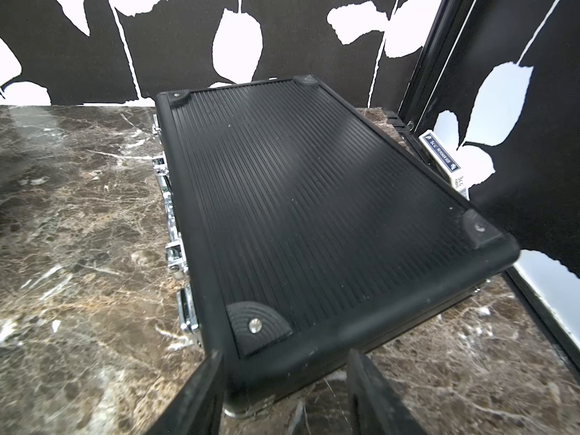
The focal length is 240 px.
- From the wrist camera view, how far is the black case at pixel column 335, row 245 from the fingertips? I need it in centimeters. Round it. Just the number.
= 7
